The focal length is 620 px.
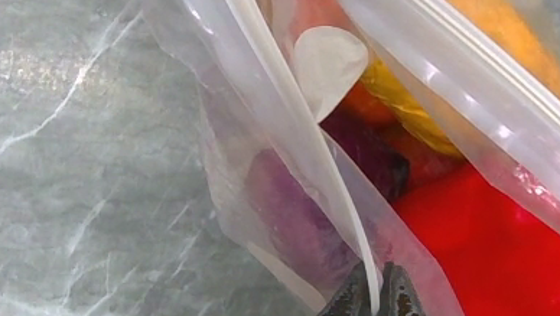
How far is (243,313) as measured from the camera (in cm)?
30.6

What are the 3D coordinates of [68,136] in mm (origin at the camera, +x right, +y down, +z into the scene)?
(-87, -8, 288)

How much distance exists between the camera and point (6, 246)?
0.929 ft

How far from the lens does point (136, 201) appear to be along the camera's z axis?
29.5cm

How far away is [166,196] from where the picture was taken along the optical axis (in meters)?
0.298

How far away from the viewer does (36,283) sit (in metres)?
0.286

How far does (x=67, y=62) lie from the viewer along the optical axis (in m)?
0.287

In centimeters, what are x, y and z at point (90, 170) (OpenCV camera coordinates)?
(-7.9, 0.6, 29.0)

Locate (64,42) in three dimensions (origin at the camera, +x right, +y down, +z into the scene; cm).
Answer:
(-8.7, -4.7, 28.7)

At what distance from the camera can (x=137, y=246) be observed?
0.967ft

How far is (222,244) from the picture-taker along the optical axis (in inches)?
11.93

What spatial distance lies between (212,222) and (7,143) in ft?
0.291

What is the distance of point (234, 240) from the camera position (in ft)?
0.980
